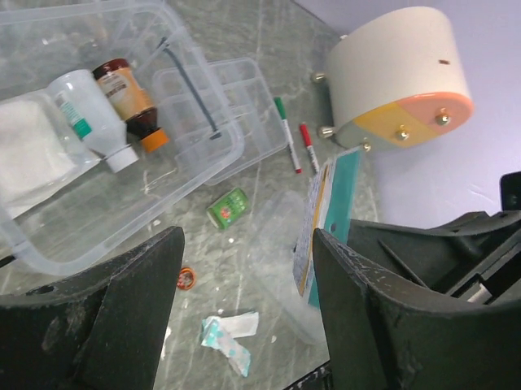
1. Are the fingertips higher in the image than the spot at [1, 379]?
Yes.
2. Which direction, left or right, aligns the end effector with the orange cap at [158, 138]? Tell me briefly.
Left, I think.
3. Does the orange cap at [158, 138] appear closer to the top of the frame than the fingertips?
Yes.
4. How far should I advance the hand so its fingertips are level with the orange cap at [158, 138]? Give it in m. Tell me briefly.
I'd say 0.197 m.
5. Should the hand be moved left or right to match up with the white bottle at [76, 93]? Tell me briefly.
Left, as far as I can tell.
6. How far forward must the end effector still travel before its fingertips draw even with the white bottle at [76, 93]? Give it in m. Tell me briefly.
Close to 0.182 m.
